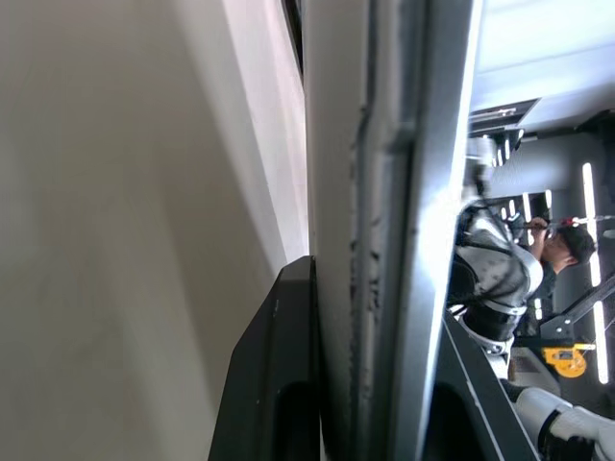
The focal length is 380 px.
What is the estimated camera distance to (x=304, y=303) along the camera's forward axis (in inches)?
2.79

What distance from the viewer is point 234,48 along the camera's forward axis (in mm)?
215

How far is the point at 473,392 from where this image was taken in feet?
0.203

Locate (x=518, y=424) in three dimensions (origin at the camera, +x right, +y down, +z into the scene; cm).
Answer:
(3.3, 3.1, 5.9)

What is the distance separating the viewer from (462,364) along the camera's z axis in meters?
0.066

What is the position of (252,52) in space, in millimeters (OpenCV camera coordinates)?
(-37, -114, 239)

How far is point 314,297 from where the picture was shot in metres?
0.072

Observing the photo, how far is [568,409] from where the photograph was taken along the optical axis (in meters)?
0.418

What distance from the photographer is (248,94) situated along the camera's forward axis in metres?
0.225

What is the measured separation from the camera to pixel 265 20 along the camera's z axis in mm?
275

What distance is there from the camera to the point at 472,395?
6.1cm
